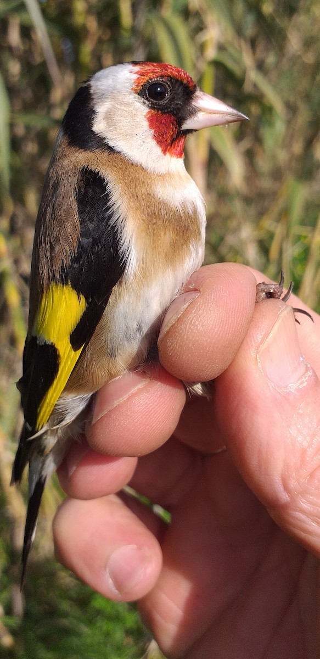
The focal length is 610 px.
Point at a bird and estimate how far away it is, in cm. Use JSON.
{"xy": [106, 251], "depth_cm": 10.7}
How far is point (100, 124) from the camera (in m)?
0.122
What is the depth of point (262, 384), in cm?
10.7
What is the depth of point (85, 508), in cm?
13.7
